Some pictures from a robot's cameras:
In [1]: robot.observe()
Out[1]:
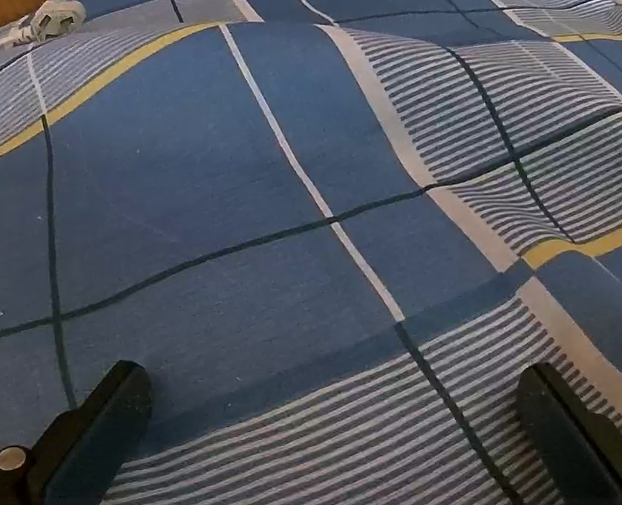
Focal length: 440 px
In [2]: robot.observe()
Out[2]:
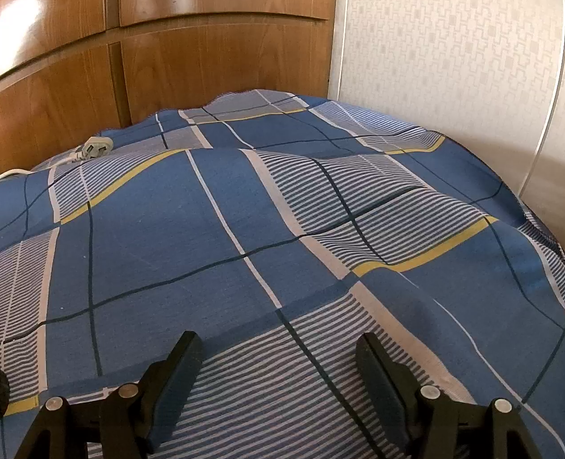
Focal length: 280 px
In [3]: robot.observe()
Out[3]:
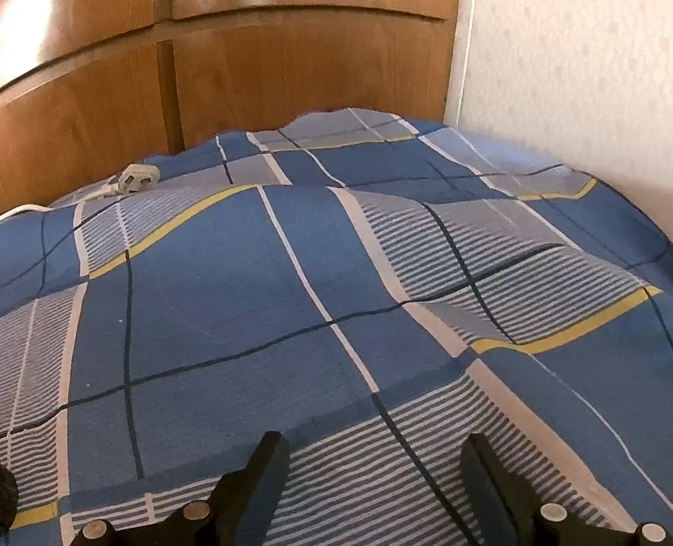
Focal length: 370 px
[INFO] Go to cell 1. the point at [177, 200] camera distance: 154 millimetres
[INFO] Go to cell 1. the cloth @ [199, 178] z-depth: 160 millimetres
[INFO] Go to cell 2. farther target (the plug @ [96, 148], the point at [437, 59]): the point at [437, 59]
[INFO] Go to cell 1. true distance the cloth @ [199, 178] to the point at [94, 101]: 70 millimetres
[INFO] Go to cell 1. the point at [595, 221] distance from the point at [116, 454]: 174 millimetres
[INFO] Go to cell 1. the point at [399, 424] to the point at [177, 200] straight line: 106 millimetres
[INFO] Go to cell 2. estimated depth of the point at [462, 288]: 144 millimetres
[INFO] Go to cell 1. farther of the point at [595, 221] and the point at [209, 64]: the point at [209, 64]
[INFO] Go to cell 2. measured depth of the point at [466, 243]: 164 millimetres
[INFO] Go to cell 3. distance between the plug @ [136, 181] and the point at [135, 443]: 247 millimetres
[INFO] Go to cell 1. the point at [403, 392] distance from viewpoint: 111 millimetres
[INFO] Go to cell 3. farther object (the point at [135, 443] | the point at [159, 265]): the point at [159, 265]
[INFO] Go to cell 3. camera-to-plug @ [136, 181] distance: 286 millimetres
